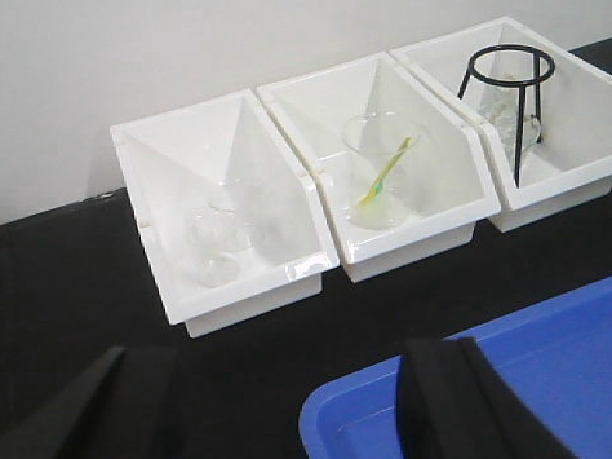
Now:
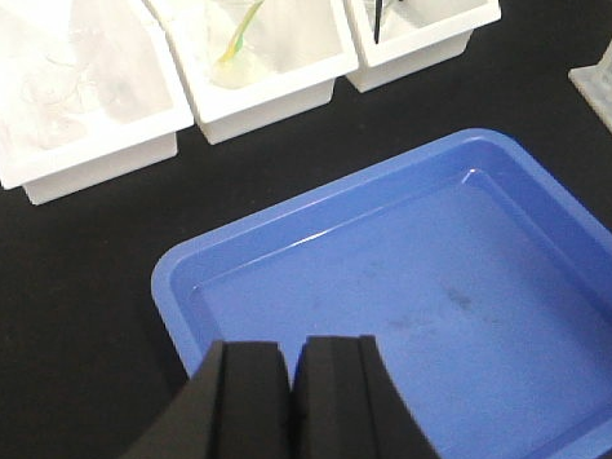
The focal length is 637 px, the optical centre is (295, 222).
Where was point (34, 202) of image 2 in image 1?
[191, 335]
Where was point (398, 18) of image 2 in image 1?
[538, 160]
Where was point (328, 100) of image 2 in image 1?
[469, 240]
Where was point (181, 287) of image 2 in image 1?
[327, 427]
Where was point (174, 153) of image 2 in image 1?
[319, 290]
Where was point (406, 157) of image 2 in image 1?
[555, 301]
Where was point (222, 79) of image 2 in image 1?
[363, 220]
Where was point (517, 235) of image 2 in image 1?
out of view
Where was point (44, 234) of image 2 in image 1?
[199, 367]
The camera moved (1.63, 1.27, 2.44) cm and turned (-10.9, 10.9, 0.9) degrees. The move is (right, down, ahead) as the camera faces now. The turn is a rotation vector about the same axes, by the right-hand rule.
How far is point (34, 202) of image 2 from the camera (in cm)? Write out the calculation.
Same point in image 1: (191, 335)
Lens distortion: small
Without the rotation = (191, 335) rotated by (10.9, -10.9, -0.9) degrees = (64, 218)
Parallax in x = 64 - 34 = 30 px
Pixels from centre = 64 - 295 = -231 px
Depth = (focal length · move right - pixels from centre · move ahead) / parallax = (637 · 1.63 - (-231) · 2.44) / 30 = (1038.31 - (-563.64)) / 30 = 1601.95 / 30 = 53.4 cm
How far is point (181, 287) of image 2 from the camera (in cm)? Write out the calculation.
Same point in image 1: (327, 427)
Lens distortion: small
Without the rotation = (327, 427) rotated by (10.9, -10.9, -0.9) degrees = (208, 301)
Parallax in x = 208 - 181 = 27 px
Pixels from centre = 208 - 295 = -87 px
Depth = (focal length · move right - pixels from centre · move ahead) / parallax = (637 · 1.63 - (-87) · 2.44) / 27 = (1038.31 - (-212.28)) / 27 = 1250.59 / 27 = 46.3 cm
